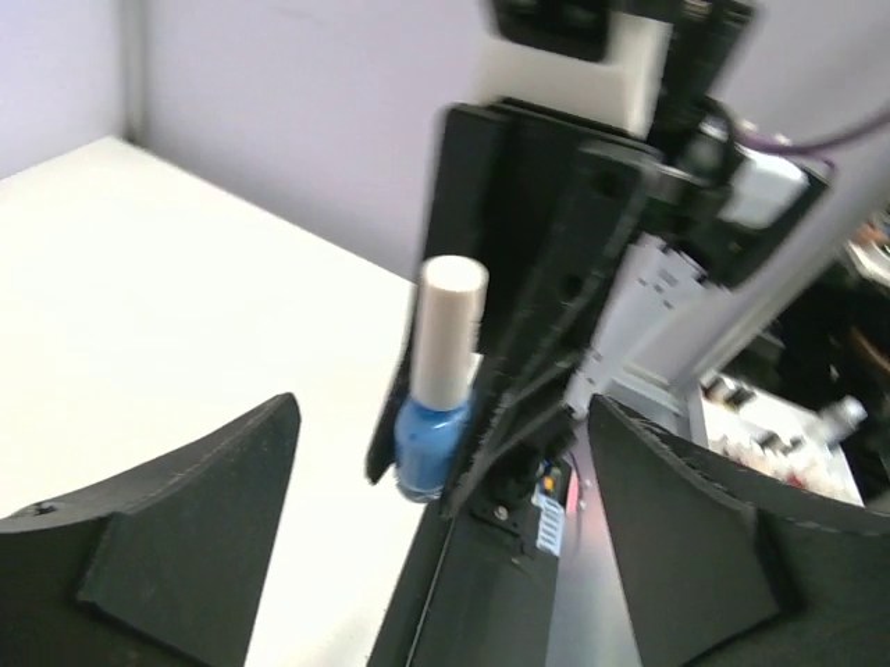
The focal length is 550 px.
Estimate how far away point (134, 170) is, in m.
0.837
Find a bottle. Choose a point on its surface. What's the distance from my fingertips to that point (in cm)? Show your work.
Where the fingertips would meet: pixel (441, 404), depth ≈ 14.9 cm
Bottle: pixel (431, 420), depth ≈ 16.4 cm
Forward = object depth − fingertip depth = 16.4 − 14.9 = 1.5 cm
Right of the fingertips ≈ -0.3 cm
Down from the fingertips ≈ 0.6 cm
Distance = √(forward² + right² + down²) = √(1.5² + (-0.3)² + 0.6²) = 1.6 cm
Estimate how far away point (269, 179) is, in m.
0.905
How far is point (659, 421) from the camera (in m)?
0.854
